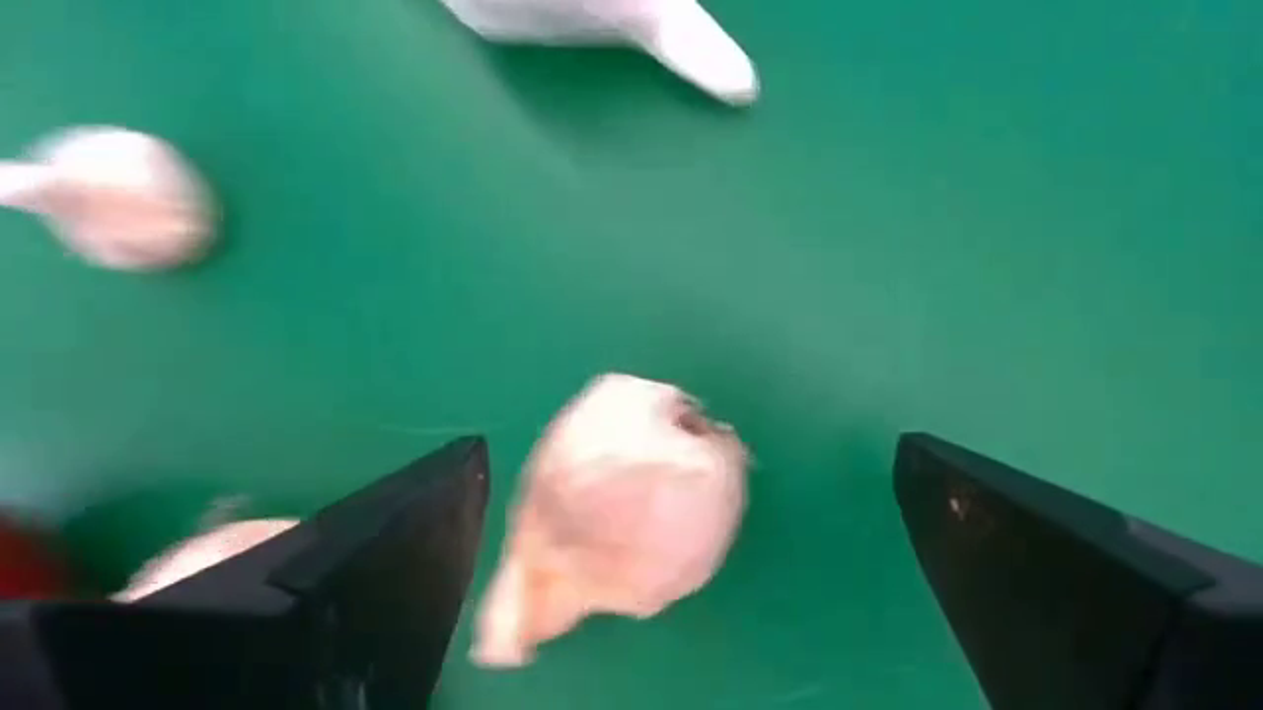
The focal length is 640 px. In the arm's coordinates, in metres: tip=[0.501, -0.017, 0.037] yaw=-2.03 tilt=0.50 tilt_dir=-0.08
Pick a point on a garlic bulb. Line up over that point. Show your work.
Garlic bulb: pixel (612, 503)
Where the gripper would land: (688, 460)
Offset right in the picture ≈ -0.012 m
Offset up in the picture ≈ -0.007 m
Picture right, in the arm's axes = (cos(yaw), sin(yaw)) = (cos(-2.03), sin(-2.03)) = (-0.443, -0.896)
Picture up, in the arm's axes = (-sin(yaw), cos(yaw)) = (0.896, -0.443)
Move = offset right × picture right + offset up × picture up = -0.012 × (-0.443, -0.896) + (-0.007) × (0.896, -0.443) = (-0.001, 0.014) m
Goal = tip + move = (0.501, -0.017) + (-0.001, 0.014) = (0.500, -0.003) m
Length of the move = √((-0.001)² + 0.014²) = 0.014 m
Lined up already (within 0.02 m)? 0.014 < 0.02, so yes
